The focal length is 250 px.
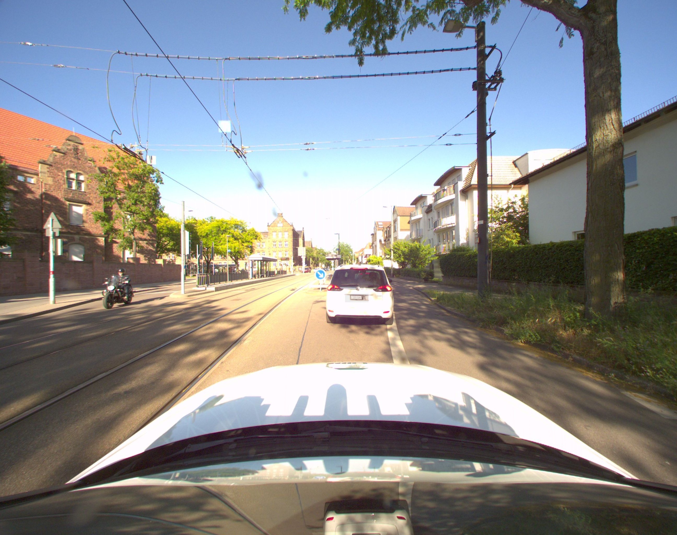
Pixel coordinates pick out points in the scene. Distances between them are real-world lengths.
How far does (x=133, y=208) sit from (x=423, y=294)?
3449cm

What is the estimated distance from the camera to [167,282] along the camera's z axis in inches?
1193

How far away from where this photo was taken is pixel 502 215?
19189 mm

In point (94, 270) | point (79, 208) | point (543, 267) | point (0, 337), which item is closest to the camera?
point (0, 337)

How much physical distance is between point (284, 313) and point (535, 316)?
6922 mm

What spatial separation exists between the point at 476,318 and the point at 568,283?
2.13 metres

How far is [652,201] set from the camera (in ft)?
34.2

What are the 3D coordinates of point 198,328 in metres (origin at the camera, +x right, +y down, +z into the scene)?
(-3.86, 1.64, 6.77)

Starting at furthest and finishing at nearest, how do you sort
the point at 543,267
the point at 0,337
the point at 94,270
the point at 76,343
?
1. the point at 94,270
2. the point at 543,267
3. the point at 0,337
4. the point at 76,343

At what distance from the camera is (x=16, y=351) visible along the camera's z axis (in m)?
5.15

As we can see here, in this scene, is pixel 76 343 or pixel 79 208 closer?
pixel 76 343

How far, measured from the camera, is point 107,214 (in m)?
33.6

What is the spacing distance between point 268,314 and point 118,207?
3968 cm

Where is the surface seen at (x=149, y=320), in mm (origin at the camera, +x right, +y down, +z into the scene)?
(-6174, 1706, 8056)

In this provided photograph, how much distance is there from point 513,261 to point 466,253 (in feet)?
14.5

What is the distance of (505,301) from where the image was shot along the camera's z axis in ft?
23.8

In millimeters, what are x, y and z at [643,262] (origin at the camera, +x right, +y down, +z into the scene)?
(7854, -94, 6623)

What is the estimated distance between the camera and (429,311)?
29.4 ft

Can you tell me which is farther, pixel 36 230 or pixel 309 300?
pixel 36 230

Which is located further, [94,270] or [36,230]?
[36,230]

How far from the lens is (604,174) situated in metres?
4.50

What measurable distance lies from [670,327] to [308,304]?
30.3ft

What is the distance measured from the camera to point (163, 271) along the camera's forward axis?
29.8 meters
